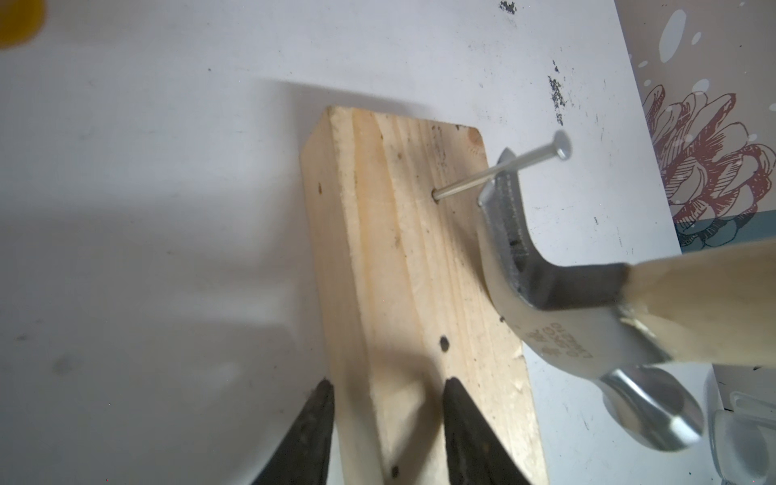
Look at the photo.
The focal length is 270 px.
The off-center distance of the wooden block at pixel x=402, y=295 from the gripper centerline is 0.2 inches to the right.
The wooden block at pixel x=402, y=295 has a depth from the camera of 3.7 inches.
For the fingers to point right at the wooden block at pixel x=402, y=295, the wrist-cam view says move up.
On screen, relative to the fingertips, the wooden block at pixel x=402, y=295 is higher.
